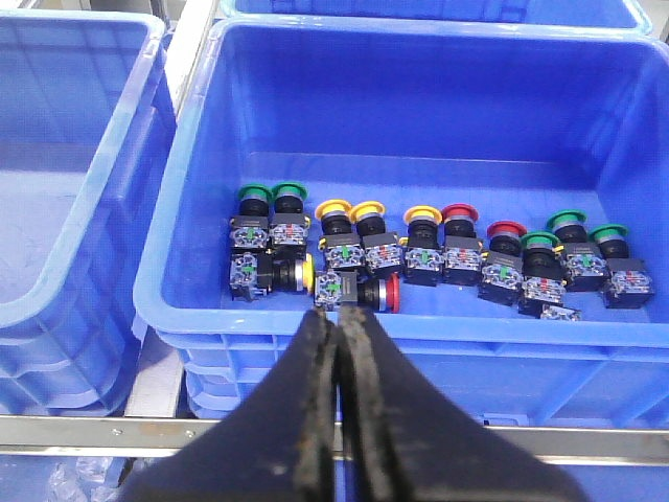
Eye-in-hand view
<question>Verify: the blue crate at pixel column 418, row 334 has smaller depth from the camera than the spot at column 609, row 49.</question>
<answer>yes</answer>
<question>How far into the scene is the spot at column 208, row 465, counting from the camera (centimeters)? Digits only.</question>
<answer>5.7</answer>
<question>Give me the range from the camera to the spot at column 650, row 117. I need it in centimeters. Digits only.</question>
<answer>48.8</answer>
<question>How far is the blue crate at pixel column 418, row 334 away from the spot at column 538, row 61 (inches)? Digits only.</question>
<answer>13.5</answer>
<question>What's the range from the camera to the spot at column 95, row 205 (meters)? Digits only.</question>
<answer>0.334</answer>
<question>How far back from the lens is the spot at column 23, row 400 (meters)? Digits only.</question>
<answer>0.361</answer>
